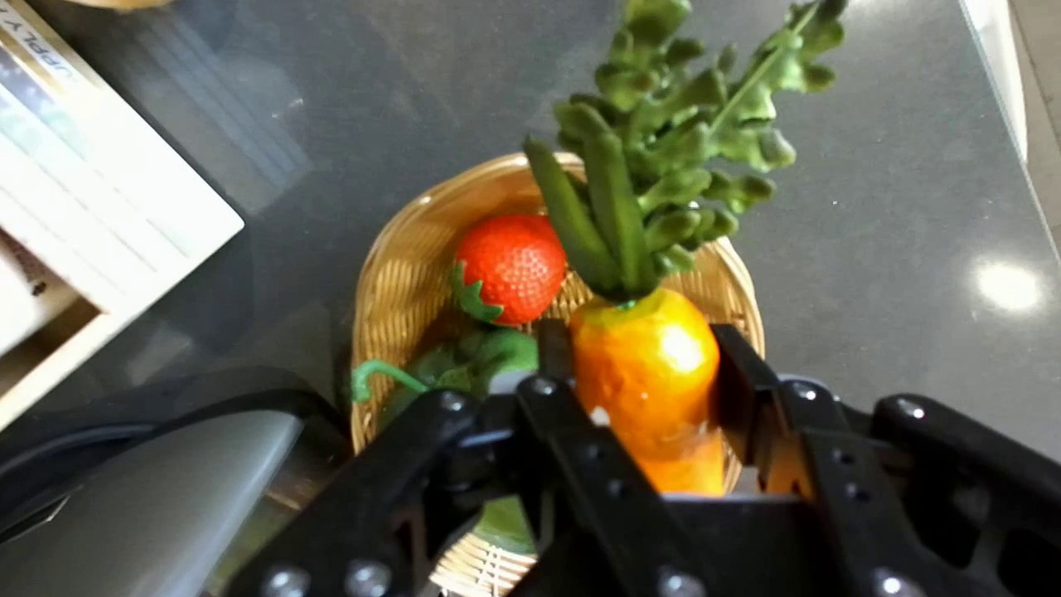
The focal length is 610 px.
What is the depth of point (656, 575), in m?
0.070
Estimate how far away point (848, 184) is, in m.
0.252
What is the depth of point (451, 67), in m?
0.237
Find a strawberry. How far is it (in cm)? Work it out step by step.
Pixel: (515, 268)
Edges: (509, 215), (509, 326)
Size in the image = 326 - 215 = 111 px
Physical size ≈ 4.2 cm
Depth = focal length × physical size / size in the image = 610 × 4.2 / 111 = 23.1 cm
